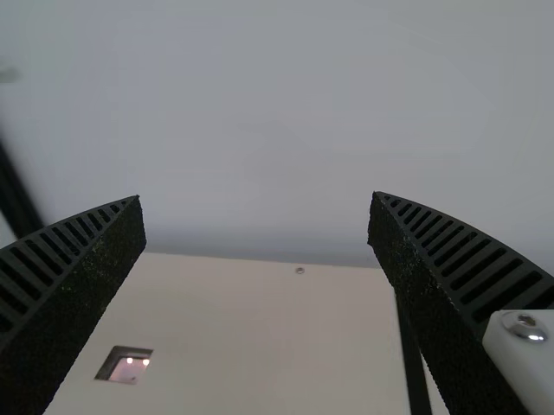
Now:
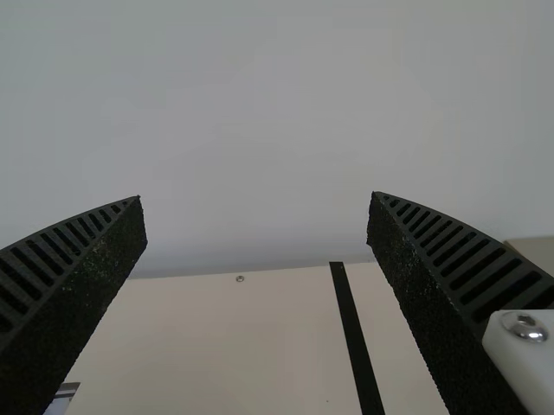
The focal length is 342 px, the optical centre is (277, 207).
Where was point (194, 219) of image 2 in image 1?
[257, 206]
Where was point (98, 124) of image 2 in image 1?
[175, 110]
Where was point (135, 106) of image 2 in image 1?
[212, 95]
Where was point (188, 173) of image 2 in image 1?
[256, 162]
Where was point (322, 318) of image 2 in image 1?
[377, 323]
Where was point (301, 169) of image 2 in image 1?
[371, 168]
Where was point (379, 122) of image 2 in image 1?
[463, 128]
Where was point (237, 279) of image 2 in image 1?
[297, 271]
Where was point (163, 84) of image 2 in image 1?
[241, 74]
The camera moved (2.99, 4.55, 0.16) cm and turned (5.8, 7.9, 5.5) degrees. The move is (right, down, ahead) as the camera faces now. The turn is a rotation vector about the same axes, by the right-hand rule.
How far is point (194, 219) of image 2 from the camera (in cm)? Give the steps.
Match in image 1: (257, 206)
Lens distortion: small
Corrected for the turn = (257, 206) rotated by (-5.8, -7.9, -5.5) degrees = (210, 245)
Shift in y = 245 - 219 = 26 px
Pixels from centre = 245 - 207 = 38 px
Depth = (focal length * move down - pixels from centre * move ahead) / shift = (342 * 4.55 - 38 * 0.16) / 26 = (1556.1 - 6.08) / 26 = 1550.02 / 26 = 59.6 cm
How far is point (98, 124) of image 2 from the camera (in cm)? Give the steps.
Match in image 1: (175, 110)
Lens distortion: small
Corrected for the turn = (175, 110) rotated by (-5.8, -7.9, -5.5) degrees = (116, 155)
Shift in y = 155 - 124 = 31 px
Pixels from centre = 155 - 207 = -52 px
Depth = (focal length * move down - pixels from centre * move ahead) / shift = (342 * 4.55 - (-52) * 0.16) / 31 = (1556.1 - (-8.32)) / 31 = 1564.42 / 31 = 50.5 cm
